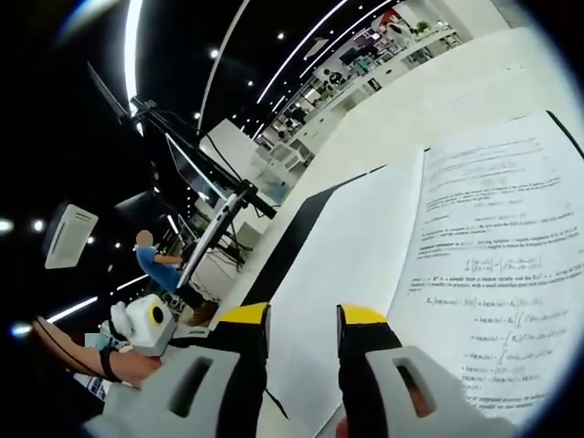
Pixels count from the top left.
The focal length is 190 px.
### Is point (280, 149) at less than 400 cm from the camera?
Yes

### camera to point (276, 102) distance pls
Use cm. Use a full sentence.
The camera sees point (276, 102) at a depth of 471.9 cm.

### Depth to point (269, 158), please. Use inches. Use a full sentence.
From the viewpoint of this photo, point (269, 158) is 136.5 in away.

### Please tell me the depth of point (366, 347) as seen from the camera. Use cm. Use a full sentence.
From where the picture was taken, point (366, 347) is about 6.7 cm away.

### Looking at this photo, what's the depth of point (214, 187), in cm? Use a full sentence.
The depth of point (214, 187) is 41.4 cm.

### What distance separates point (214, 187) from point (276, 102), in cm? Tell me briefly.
Straight-line distance, point (214, 187) to point (276, 102): 548.9 cm.

